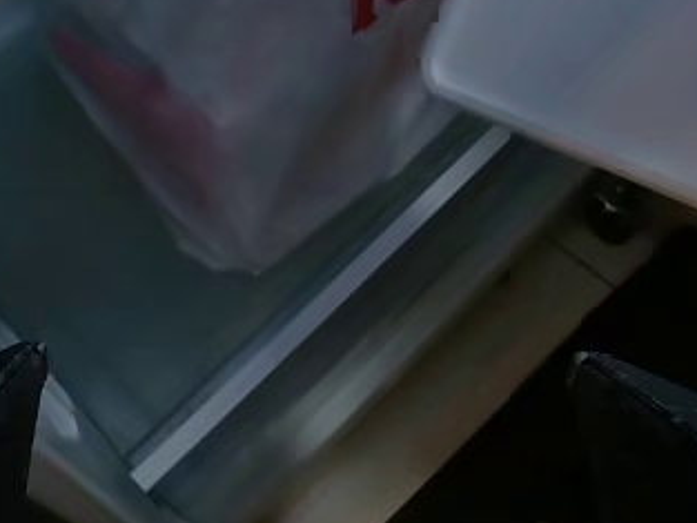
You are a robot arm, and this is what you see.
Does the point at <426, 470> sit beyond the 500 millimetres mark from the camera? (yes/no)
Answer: yes
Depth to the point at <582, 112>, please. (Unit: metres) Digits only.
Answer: 0.283
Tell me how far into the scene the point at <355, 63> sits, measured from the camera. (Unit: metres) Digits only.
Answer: 0.427
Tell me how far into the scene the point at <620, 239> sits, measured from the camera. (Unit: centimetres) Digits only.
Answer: 76.2
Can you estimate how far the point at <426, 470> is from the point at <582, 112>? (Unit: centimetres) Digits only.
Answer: 47.2
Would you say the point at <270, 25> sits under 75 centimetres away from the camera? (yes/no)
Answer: yes
